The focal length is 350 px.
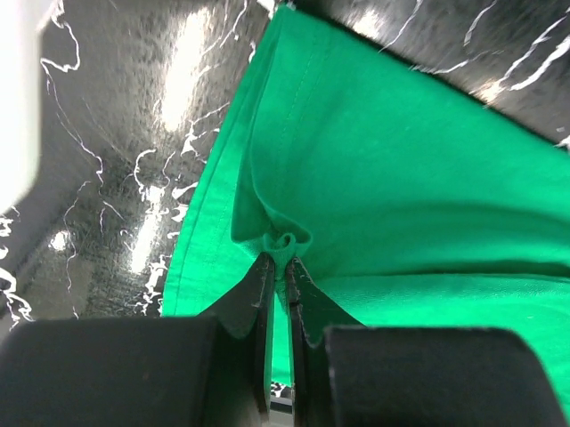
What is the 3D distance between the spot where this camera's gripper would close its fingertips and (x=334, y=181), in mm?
65

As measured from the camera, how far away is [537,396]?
3.0cm

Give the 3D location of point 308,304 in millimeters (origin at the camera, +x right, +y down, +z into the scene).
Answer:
(6, 24, 96)

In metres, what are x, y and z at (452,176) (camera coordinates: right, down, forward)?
(0.089, -0.022, 0.186)

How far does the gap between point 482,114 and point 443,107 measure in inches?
0.78

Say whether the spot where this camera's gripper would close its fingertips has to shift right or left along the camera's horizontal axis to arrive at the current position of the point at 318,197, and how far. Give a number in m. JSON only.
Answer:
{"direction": "right", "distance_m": 0.020}

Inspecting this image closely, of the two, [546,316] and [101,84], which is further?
[546,316]

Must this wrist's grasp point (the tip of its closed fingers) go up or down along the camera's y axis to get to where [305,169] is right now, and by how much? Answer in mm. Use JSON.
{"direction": "up", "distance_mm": 45}

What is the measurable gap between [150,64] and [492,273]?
0.778 ft

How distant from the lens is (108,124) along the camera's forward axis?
17.9 centimetres

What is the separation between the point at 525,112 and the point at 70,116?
0.739ft

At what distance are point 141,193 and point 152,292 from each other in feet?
0.342

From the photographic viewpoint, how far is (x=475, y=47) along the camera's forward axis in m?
0.146

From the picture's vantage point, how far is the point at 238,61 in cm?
15.5

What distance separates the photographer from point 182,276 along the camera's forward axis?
25.7cm

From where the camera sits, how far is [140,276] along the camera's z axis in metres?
0.265

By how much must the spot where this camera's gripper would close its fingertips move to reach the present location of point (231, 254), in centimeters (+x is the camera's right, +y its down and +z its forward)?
(-3.5, 0.6, 8.5)

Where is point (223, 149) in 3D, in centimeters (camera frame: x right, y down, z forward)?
(-3.3, -3.6, 18.4)

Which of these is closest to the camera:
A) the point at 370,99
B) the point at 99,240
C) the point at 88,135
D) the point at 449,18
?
the point at 449,18

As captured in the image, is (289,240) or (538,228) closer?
(289,240)

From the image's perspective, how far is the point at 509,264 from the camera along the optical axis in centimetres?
22.2

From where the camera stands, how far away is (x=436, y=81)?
0.512 ft

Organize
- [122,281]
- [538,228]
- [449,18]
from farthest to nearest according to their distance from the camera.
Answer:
[122,281], [538,228], [449,18]

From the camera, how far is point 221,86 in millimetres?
163

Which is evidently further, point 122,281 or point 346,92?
point 122,281

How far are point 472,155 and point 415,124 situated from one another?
3.6cm

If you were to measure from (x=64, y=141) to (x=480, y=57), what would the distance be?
210mm
